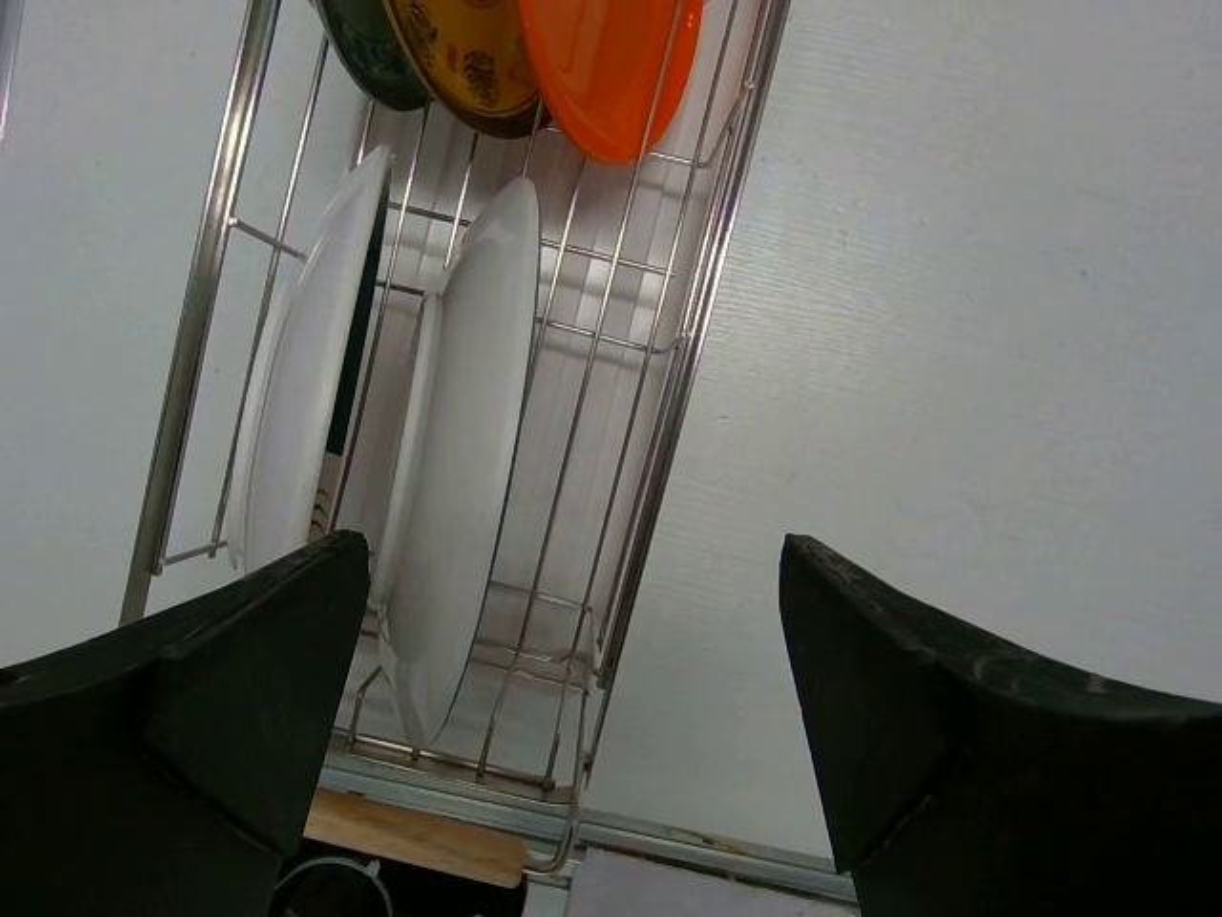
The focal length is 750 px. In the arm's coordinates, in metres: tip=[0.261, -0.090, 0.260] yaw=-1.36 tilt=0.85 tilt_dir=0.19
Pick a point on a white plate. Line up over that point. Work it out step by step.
White plate: pixel (489, 291)
Spot straight below the gripper: (577, 483)
Offset right in the image ≈ -0.023 m
Offset up in the image ≈ 0.062 m
Image right, in the arm's axes = (cos(yaw), sin(yaw)) = (cos(-1.36), sin(-1.36)) = (0.209, -0.978)
Image up, in the arm's axes = (-sin(yaw), cos(yaw)) = (0.978, 0.209)
Move = offset right * image right + offset up * image up = -0.023 * (0.209, -0.978) + 0.062 * (0.978, 0.209) = (0.056, 0.035) m
New position = tip + move = (0.261, -0.090) + (0.056, 0.035) = (0.317, -0.055) m
Distance to move = sqrt(0.056^2 + 0.035^2) = 0.066 m
Already lined up (within 0.02 m)? 0.066 >= 0.02, so no
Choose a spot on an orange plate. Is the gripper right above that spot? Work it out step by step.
Orange plate: pixel (596, 48)
Spot straight below the gripper: (577, 483)
Offset right in the image ≈ 0.009 m
Offset up in the image ≈ 0.207 m
Image right, in the arm's axes = (cos(yaw), sin(yaw)) = (cos(-1.36), sin(-1.36)) = (0.209, -0.978)
Image up, in the arm's axes = (-sin(yaw), cos(yaw)) = (0.978, 0.209)
Move = offset right * image right + offset up * image up = 0.009 * (0.209, -0.978) + 0.207 * (0.978, 0.209) = (0.204, 0.034) m
New position = tip + move = (0.261, -0.090) + (0.204, 0.034) = (0.465, -0.056) m
Distance to move = sqrt(0.204^2 + 0.034^2) = 0.207 m
Lined up (within 0.02 m)? 0.207 >= 0.02, so no
